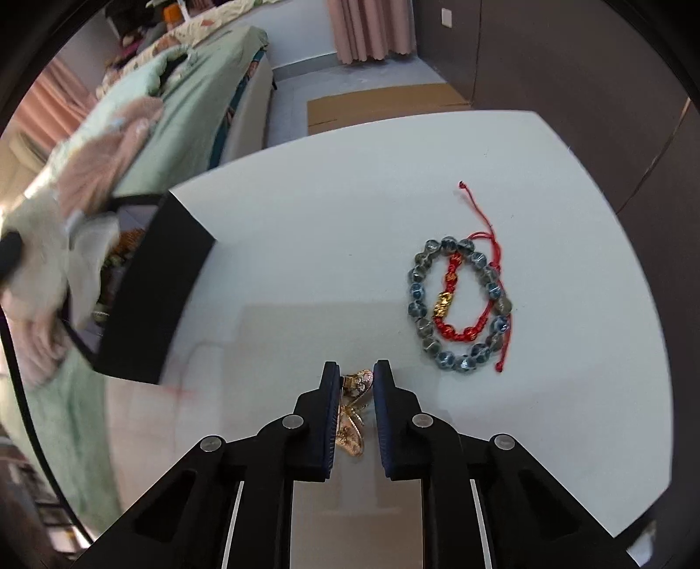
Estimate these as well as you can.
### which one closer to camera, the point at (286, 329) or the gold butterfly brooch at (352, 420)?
The gold butterfly brooch at (352, 420)

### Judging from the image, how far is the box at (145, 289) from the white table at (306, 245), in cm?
Roughly 11.1 cm

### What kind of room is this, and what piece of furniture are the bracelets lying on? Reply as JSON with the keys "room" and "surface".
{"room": "bedroom", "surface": "white table"}

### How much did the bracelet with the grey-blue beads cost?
The photo can't show what the bracelet cost, so I can't tell.

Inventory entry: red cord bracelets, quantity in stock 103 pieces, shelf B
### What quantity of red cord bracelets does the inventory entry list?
The entry lists 103 pieces in stock.

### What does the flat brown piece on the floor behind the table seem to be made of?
Cardboard

